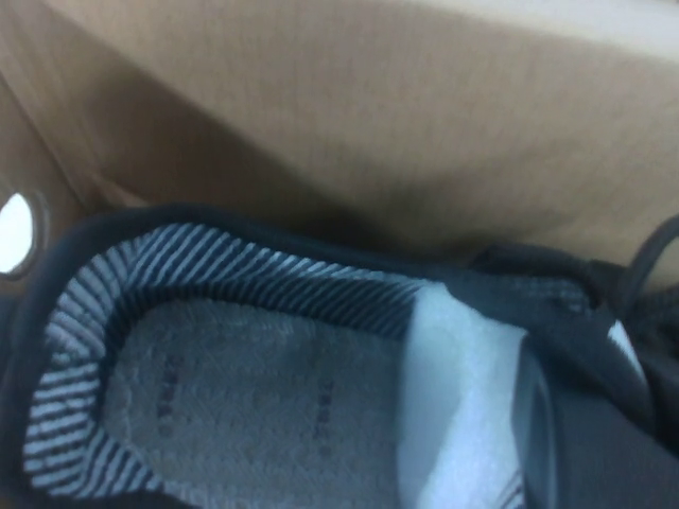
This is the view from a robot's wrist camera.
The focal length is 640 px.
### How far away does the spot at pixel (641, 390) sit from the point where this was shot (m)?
0.095

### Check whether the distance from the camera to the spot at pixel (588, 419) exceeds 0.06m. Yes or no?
Yes.

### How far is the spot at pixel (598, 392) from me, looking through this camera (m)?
0.093

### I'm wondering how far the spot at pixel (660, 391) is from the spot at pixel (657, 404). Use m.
0.003

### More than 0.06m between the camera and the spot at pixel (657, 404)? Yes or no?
Yes.

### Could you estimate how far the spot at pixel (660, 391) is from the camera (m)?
0.095

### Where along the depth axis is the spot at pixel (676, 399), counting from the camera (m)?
0.092

